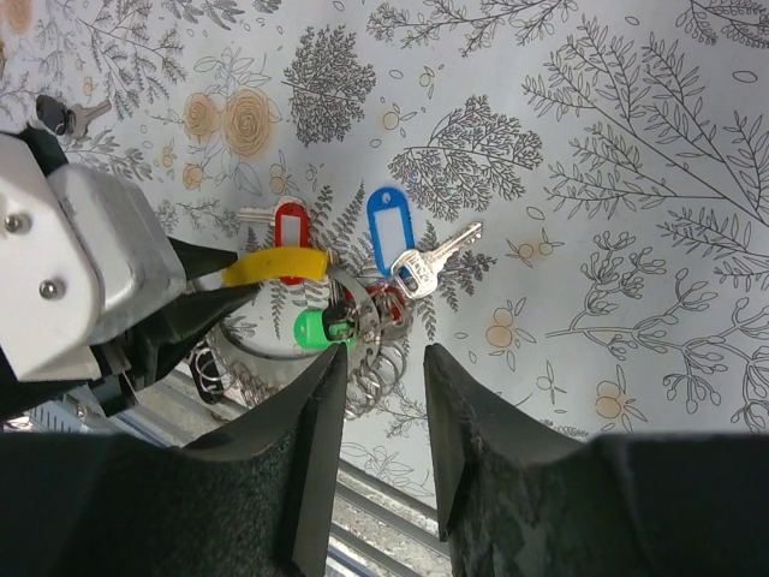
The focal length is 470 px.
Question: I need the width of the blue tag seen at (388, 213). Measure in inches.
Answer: 0.9 inches

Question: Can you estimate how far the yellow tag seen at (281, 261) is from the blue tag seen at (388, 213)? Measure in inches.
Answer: 2.7 inches

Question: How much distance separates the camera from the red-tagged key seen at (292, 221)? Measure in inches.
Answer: 10.7 inches

